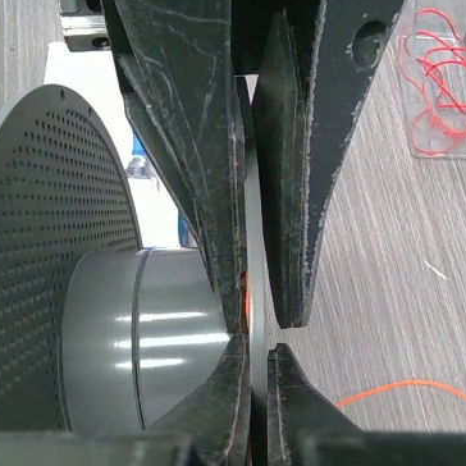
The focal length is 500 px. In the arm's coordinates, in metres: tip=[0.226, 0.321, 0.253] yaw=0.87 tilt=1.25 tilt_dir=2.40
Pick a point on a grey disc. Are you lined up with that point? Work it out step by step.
Grey disc: pixel (45, 201)
Going straight down, the gripper lands at: (222, 432)
Gap right in the image ≈ -0.067 m
Gap up in the image ≈ 0.042 m
Image right, in the arm's axes = (cos(yaw), sin(yaw)) = (cos(0.87), sin(0.87)) = (0.645, 0.764)
Image up, in the arm's axes = (-sin(yaw), cos(yaw)) = (-0.764, 0.645)
Move = gap right × image right + gap up × image up = -0.067 × (0.645, 0.764) + 0.042 × (-0.764, 0.645) = (-0.075, -0.024) m
Goal = tip + move = (0.226, 0.321) + (-0.075, -0.024) = (0.151, 0.297) m
Length of the move = √((-0.075)² + (-0.024)²) = 0.079 m
Lined up (within 0.02 m)? 0.079 ≥ 0.02, so no
